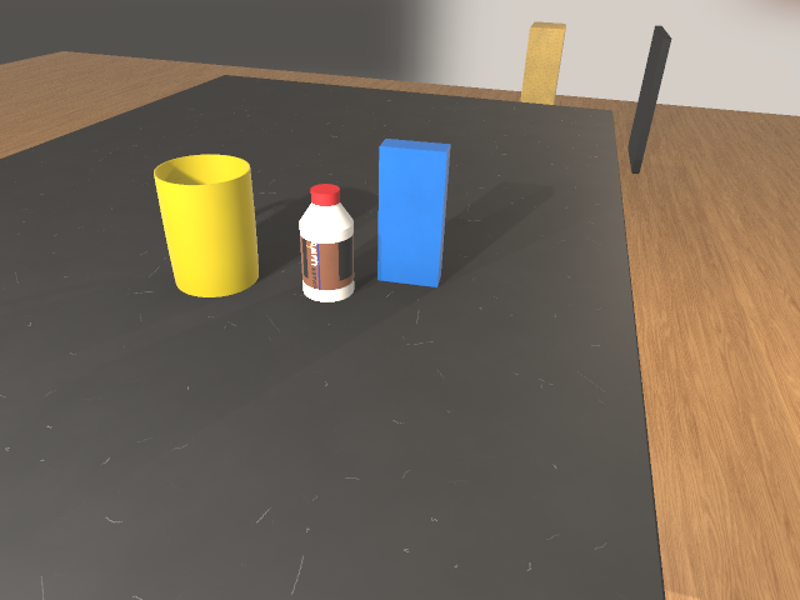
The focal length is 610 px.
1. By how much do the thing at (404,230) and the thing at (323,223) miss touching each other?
About 3.0 cm.
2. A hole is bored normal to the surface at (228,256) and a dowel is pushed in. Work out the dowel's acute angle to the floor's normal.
About 89 degrees.
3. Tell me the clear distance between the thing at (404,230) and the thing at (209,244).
About 13.6 cm.
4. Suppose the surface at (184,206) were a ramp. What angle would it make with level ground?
About 90 degrees.
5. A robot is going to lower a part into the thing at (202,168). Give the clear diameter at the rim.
About 9.5 cm.
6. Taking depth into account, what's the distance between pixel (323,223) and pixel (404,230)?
About 9.6 cm.
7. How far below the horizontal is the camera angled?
About 31 degrees.
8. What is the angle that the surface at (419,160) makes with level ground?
About 90 degrees.
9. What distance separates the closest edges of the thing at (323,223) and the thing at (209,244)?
About 5.5 cm.
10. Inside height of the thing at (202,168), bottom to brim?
About 12.6 cm.
